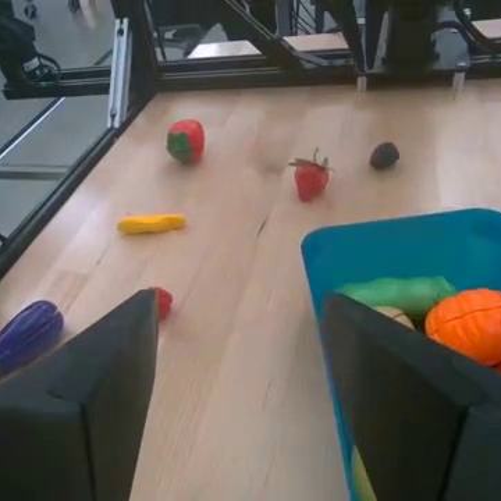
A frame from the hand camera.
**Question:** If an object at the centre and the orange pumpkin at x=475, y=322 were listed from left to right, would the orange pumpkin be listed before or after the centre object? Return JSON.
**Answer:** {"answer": "after"}

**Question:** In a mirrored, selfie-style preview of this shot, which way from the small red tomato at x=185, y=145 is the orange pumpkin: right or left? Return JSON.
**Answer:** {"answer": "left"}

